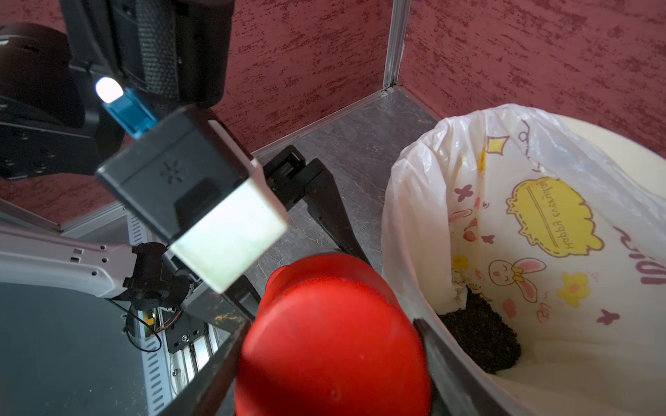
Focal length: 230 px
What distance separates pixel (x=507, y=101) from the camera (millimeters)? Tell me briefly.
Looking through the camera, pixel (x=507, y=101) is about 509 mm away.
Note to self: check how much farther pixel (x=505, y=57) is from the camera than pixel (x=478, y=389). Measure in millimeters. Use a full sentence.
The depth offset of pixel (x=505, y=57) relative to pixel (x=478, y=389) is 413 mm.
Is pixel (x=119, y=293) at a shallower depth than pixel (x=521, y=93)? (Y/N)
Y.
From this vantage point, how far off is pixel (x=329, y=158) (millimeters)? Tell me briefly.
Pixel (x=329, y=158) is at a depth of 625 mm.
